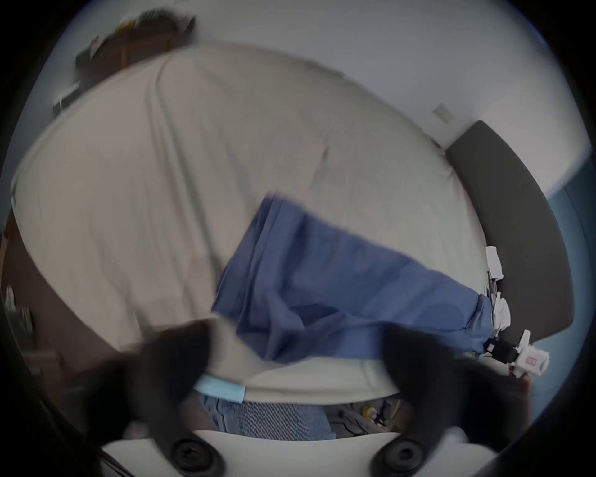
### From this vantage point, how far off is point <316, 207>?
Around 214mm.

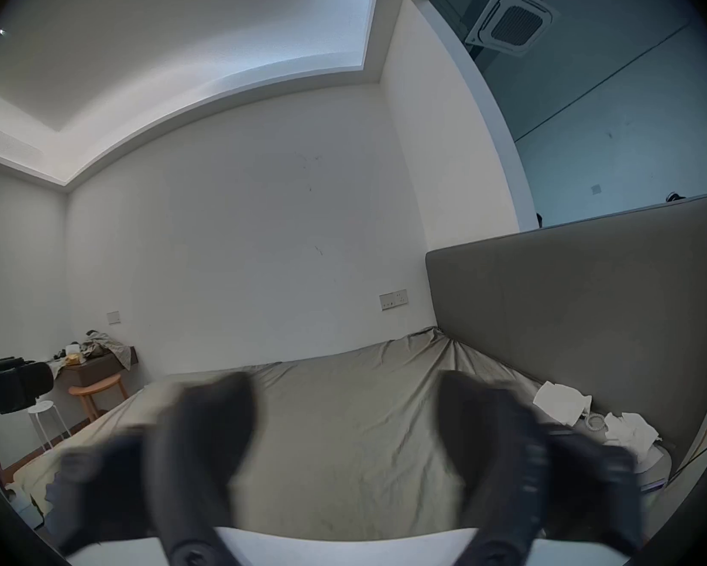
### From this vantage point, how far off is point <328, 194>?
Around 1452mm.

